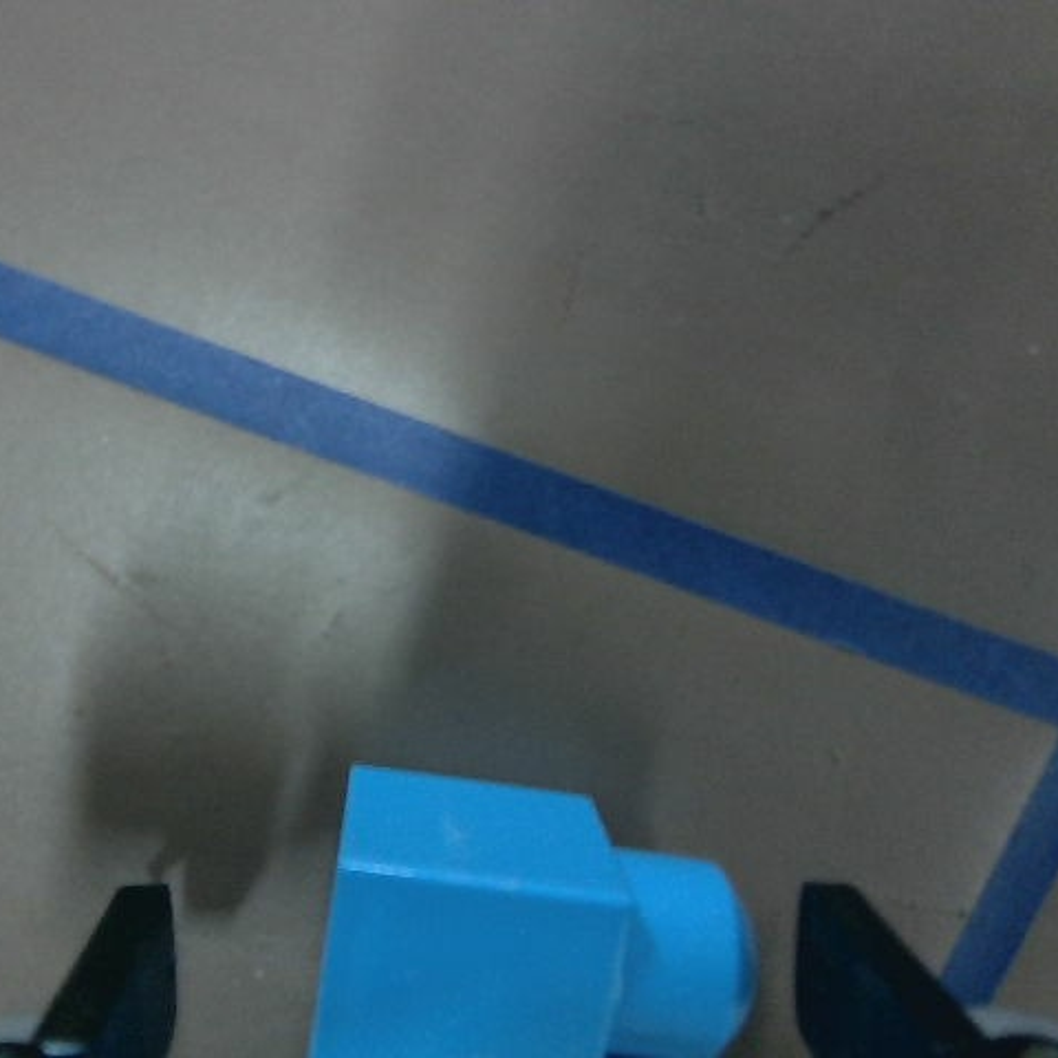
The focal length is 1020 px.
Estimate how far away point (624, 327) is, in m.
0.145
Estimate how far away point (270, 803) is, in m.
0.158
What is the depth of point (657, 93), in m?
0.140
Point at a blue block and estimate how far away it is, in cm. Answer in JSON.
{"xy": [492, 935], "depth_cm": 12.9}
